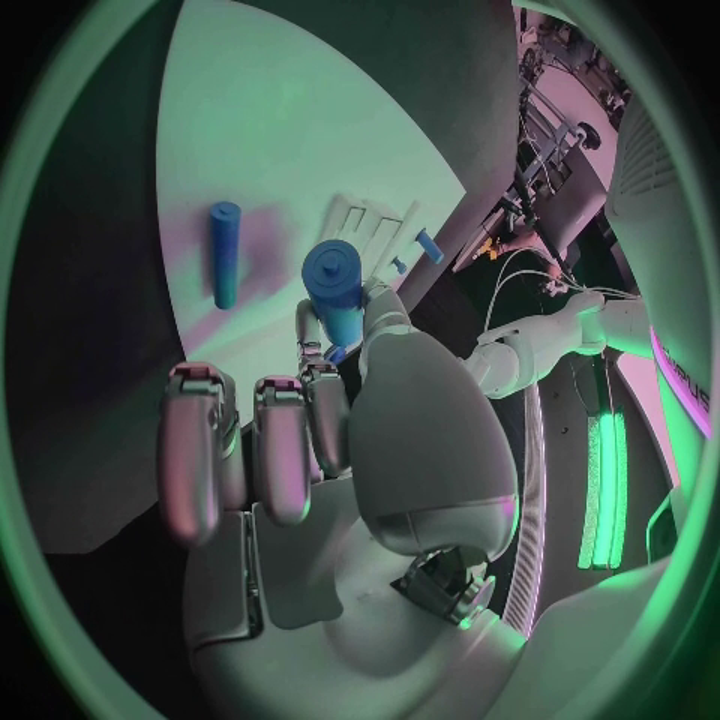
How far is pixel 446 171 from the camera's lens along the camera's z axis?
0.596 ft

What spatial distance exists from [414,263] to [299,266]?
0.885ft

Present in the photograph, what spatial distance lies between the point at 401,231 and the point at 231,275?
0.616 ft

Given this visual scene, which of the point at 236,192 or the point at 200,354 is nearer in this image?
the point at 236,192

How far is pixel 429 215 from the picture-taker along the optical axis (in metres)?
0.237

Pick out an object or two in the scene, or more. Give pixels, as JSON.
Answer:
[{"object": "board", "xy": [287, 122]}]

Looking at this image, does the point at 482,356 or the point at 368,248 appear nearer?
the point at 368,248

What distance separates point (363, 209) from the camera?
0.131 metres

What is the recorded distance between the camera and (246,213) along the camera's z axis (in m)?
0.085

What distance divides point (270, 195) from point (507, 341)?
16.01 inches

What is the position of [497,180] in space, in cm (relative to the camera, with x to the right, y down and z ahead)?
(33.4, -33.5, 32.9)

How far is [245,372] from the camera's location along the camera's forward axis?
20.3cm

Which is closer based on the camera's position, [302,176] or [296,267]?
[302,176]

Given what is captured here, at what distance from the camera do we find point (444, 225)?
1.058 feet

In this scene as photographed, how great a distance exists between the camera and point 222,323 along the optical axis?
5.04 inches

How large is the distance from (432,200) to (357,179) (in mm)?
147

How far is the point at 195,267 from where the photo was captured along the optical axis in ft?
0.271

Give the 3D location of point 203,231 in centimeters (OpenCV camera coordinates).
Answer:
(-7.3, -4.9, 7.3)
